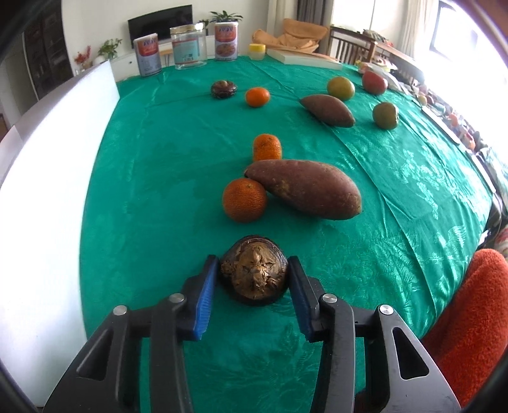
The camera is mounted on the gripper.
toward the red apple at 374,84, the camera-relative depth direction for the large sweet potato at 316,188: farther
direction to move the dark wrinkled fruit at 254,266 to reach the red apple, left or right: right
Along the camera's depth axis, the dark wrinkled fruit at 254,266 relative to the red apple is closer.
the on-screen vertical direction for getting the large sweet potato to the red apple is up
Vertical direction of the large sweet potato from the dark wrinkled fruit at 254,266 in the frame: up
